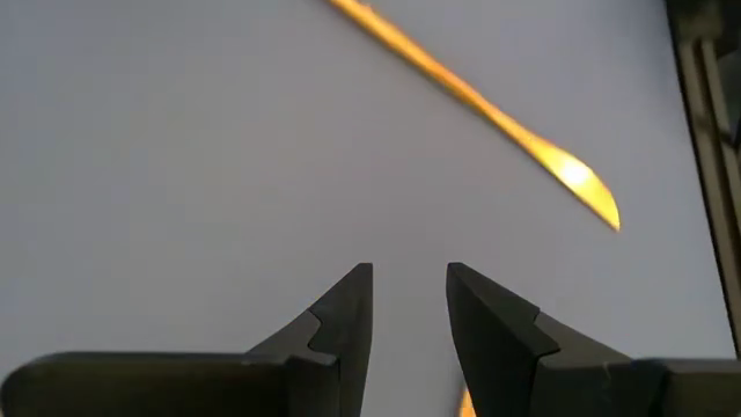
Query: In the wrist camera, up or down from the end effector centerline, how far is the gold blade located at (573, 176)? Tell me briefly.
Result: Target offset 1.0 cm up.
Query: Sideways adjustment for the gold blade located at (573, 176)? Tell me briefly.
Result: Approximately 8.6 cm right.
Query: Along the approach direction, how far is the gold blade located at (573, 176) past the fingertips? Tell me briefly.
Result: 7.9 cm in the pointing direction.
